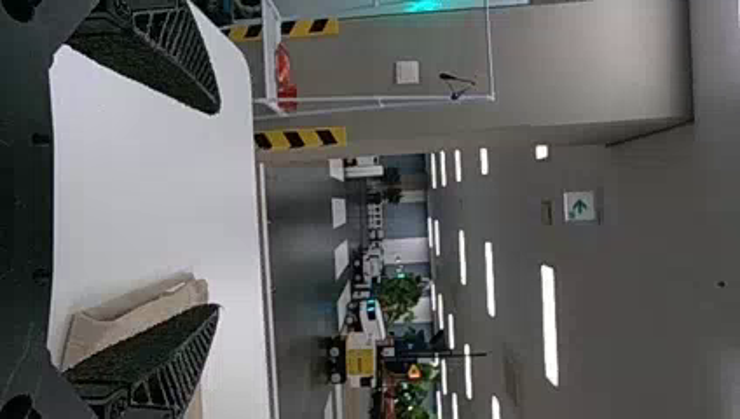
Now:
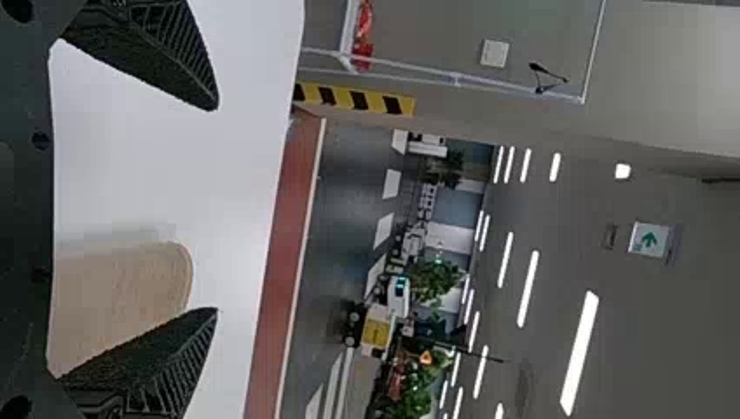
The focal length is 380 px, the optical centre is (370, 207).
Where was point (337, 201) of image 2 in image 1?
[290, 242]
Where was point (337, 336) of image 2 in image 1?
[322, 376]
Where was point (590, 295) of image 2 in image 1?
[545, 269]
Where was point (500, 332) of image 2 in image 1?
[475, 327]
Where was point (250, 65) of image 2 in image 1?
[218, 127]
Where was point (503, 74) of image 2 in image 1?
[419, 88]
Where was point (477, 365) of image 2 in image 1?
[463, 365]
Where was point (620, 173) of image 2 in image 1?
[540, 154]
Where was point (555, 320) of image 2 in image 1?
[521, 300]
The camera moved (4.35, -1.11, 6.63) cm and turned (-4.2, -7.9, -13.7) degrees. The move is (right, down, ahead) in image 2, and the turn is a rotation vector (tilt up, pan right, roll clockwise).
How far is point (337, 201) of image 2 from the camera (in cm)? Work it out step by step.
Match in image 1: (290, 242)
Lens distortion: small
Without the rotation = (290, 242) rotated by (4.2, 7.9, 13.7) degrees = (341, 201)
Disparity in x = 341 - 337 = 4 px, too small to triangulate
Depth: about 402.3 cm
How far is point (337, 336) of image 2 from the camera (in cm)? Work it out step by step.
Match in image 1: (322, 376)
Lens distortion: small
Without the rotation = (322, 376) rotated by (4.2, 7.9, 13.7) degrees = (341, 332)
Disparity in x = 341 - 337 = 4 px, too small to triangulate
Depth: about 523.7 cm
